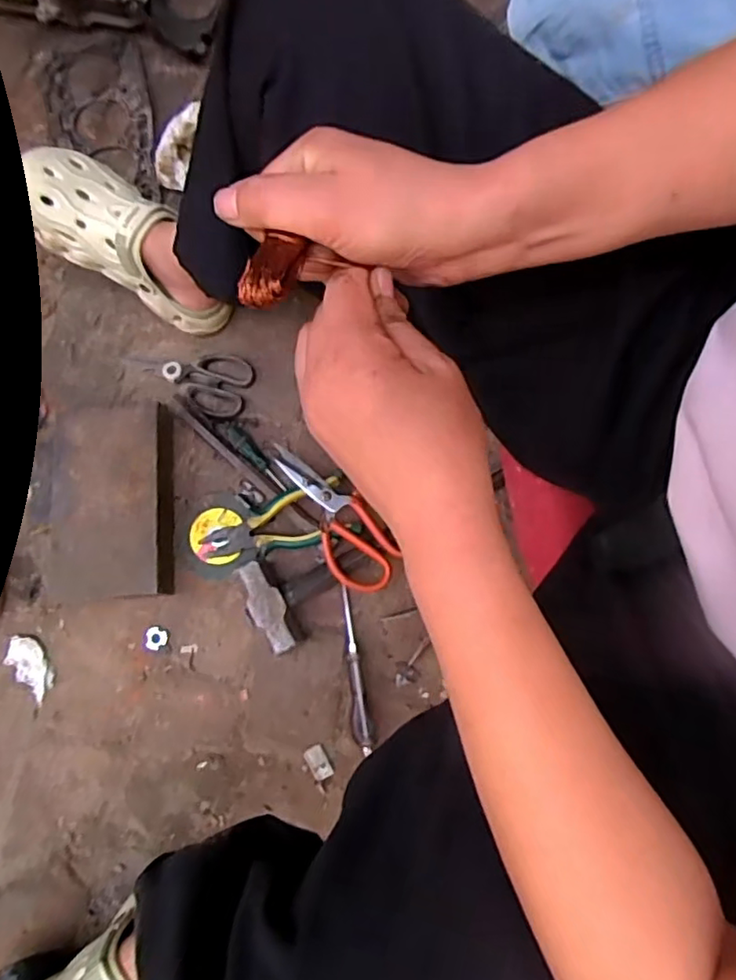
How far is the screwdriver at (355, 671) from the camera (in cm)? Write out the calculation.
Edge pixels: (347, 588), (365, 757)
True size across the line of sight ≈ 19.8 cm
Apparent size = √((365 - 347)² + (757 - 588)²) = 170 px
Focal length ≈ 620 px
Distance = focal length · true size / apparent size = 620 · 19.8 / 170 = 72.2 cm
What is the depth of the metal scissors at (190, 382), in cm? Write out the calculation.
Edge pixels: (127, 362), (249, 363)
True size across the line of sight ≈ 15.5 cm
Apparent size = √((249 - 127)² + (363 - 362)²) = 122 px
Distance = focal length · true size / apparent size = 620 · 15.5 / 122 = 78.8 cm
